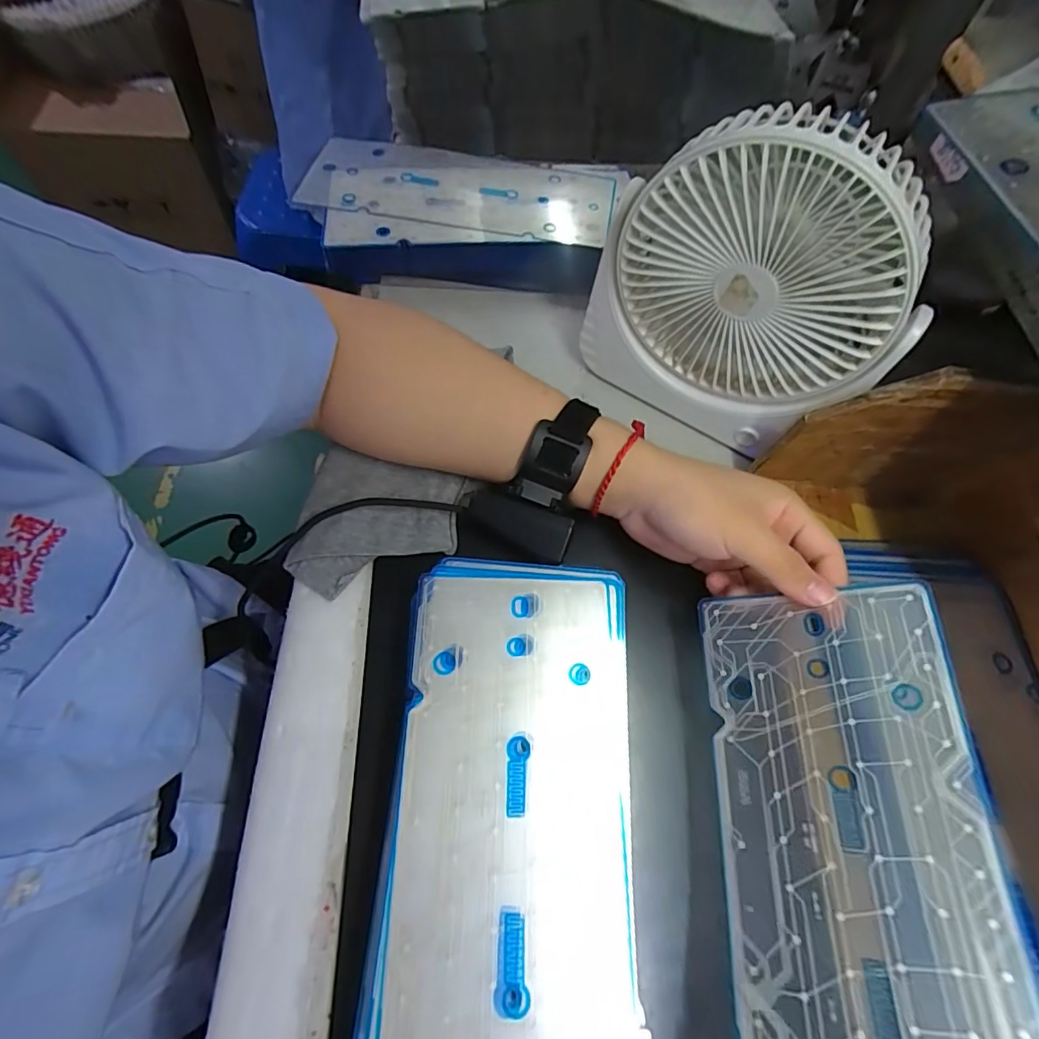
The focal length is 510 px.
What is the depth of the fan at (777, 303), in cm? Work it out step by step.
Edge pixels: (761, 105), (759, 456)
Actual span ≈ 22.9 cm
Apparent span = √((761 - 759)² + (456 - 105)²) = 351 px
Depth = focal length · actual span / apparent span = 510 · 22.9 / 351 = 33.3 cm
